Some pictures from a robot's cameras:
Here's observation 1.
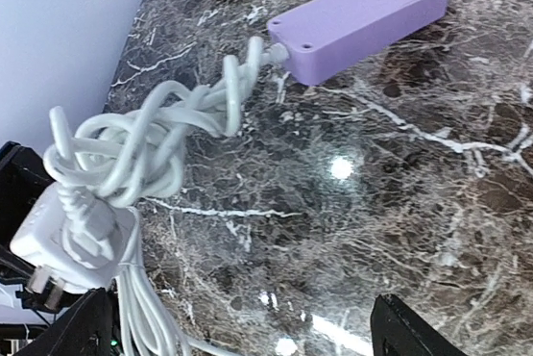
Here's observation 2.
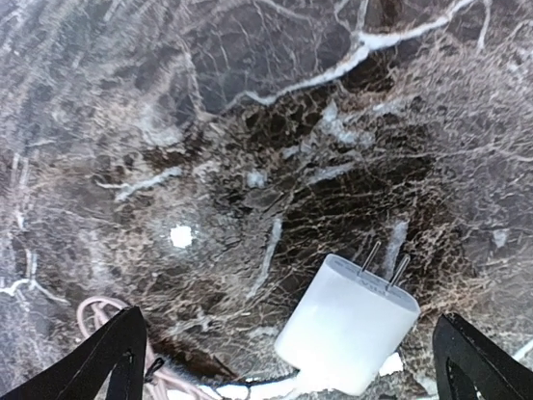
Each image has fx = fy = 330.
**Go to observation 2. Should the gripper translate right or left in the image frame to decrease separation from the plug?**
right

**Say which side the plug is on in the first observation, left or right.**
left

